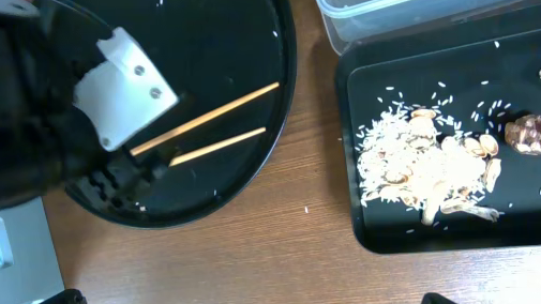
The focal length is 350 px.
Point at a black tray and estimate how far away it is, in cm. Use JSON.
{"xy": [453, 56], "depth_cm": 31.6}
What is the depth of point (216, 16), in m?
0.380
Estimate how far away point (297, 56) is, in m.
0.360
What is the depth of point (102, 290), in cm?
46.1
